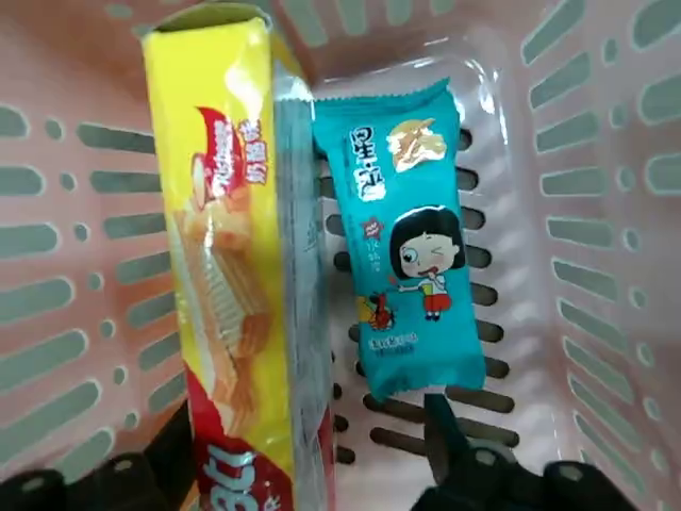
Suppose the picture is drawn on a screen starting at its bottom row. Which shows up first, the packet located at (249, 293) or the slim teal snack?
Answer:
the packet
With pixel x growing to the right, is the x of the slim teal snack minus the x of the packet located at (249, 293) positive or negative?
Answer:
positive
If a tracker's offset is estimated x minus true x (rightward positive), and it put the estimate on the packet located at (249, 293) when the truth was the slim teal snack, is the offset positive or negative?
Answer:
negative
If you scatter-plot the objects' pixel coordinates on matplotlib's default y-up axes without inverting them, which of the slim teal snack or the packet located at (249, 293) is plotted higher?
Answer:
the packet
